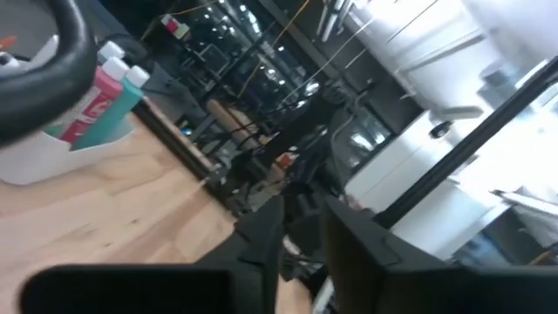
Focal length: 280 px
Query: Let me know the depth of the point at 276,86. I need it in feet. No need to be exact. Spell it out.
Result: Fifteen feet.
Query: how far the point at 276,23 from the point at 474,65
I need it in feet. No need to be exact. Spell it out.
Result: Nine feet.
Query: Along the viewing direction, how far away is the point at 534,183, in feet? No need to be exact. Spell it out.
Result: Eleven feet.
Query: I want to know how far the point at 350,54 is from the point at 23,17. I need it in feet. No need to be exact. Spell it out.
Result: Thirteen feet.
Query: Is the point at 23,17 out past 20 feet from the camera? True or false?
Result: False.
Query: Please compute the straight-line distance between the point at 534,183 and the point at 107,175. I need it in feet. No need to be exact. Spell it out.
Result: Fourteen feet.
